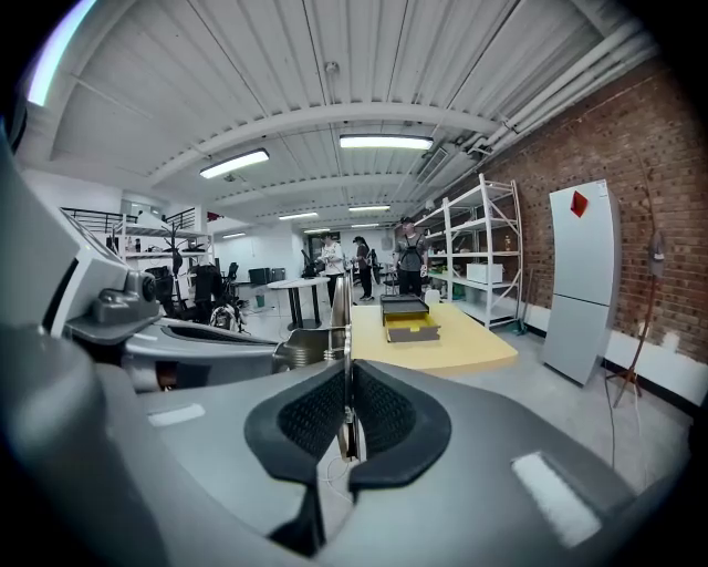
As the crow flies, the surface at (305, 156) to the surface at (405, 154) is 7.61 m.
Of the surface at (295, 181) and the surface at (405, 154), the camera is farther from the surface at (295, 181).
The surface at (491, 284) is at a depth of 7.51 m.
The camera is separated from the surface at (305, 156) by 10.63 m.
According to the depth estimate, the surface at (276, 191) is 14.51 m from the camera.
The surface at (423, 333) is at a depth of 2.31 m.
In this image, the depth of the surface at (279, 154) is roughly 9.77 m.
